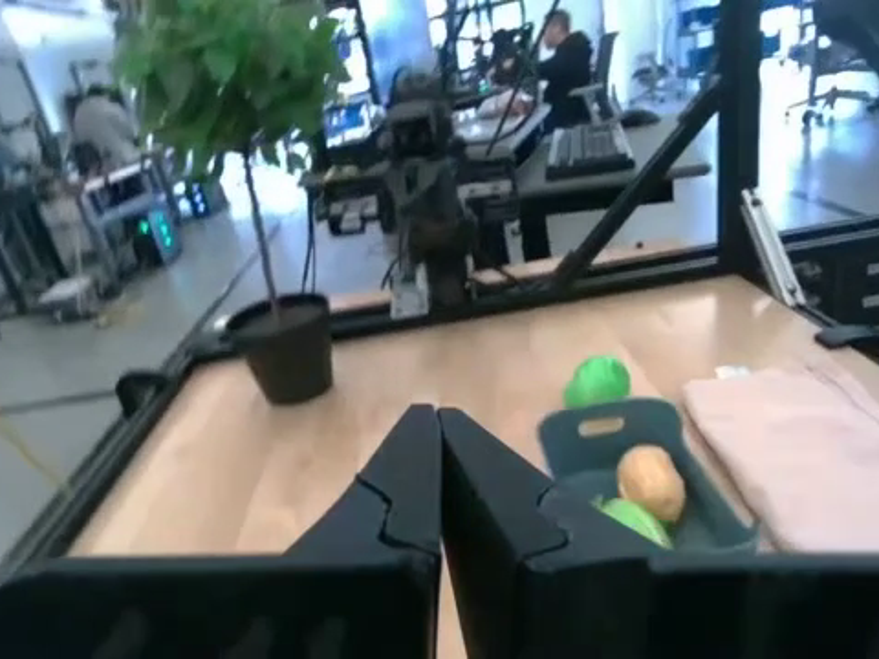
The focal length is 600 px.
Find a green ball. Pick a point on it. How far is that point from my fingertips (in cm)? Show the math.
Where the fingertips would meet: at (442, 438), depth ≈ 11.0 cm
Green ball: at (599, 385), depth ≈ 51.8 cm
Ahead = object depth - fingertip depth = 51.8 - 11.0 = 40.8 cm
Right of the fingertips ≈ 17.6 cm
Down from the fingertips ≈ 2.5 cm
Straight-line distance = √(ahead² + right² + down²) = √(40.8² + 17.6² + 2.5²) = 44.5 cm
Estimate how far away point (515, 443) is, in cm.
52.6
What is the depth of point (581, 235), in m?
1.110
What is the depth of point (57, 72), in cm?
494.8
